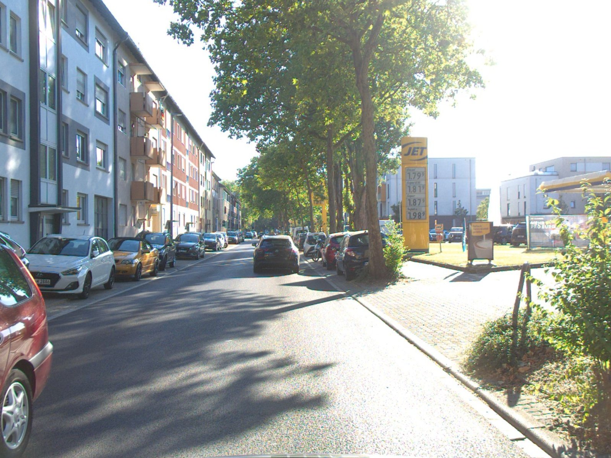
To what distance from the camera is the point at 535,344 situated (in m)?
6.81

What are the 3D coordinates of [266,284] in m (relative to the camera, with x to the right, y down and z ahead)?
(-1.17, 1.57, 18.35)

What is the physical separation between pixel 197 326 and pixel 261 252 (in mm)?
13166

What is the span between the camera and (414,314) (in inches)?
446

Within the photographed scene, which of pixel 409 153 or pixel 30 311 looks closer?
pixel 30 311

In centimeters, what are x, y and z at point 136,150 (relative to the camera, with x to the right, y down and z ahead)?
(-1082, -478, 3907)

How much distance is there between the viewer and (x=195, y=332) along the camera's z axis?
928 cm

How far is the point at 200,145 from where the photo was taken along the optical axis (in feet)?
255

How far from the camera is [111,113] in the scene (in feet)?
113

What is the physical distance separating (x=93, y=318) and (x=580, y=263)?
8.95 metres

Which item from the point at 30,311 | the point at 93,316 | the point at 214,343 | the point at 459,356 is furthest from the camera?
the point at 93,316

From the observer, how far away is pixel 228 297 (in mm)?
14612

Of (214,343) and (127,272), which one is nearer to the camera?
(214,343)

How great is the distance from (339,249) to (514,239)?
23.5m

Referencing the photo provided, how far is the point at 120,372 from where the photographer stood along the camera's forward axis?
6728mm

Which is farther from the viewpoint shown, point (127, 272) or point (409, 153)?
point (409, 153)

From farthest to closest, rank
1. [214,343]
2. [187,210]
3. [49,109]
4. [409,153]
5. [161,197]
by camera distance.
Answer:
[187,210], [161,197], [409,153], [49,109], [214,343]

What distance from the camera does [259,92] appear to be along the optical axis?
29640 mm

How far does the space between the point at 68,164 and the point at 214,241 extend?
26.1 meters

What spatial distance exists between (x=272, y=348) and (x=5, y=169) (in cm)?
1626

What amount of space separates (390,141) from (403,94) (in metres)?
15.4

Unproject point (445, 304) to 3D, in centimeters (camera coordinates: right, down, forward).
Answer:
(279, 143, 1237)

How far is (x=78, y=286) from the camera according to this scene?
46.8 feet
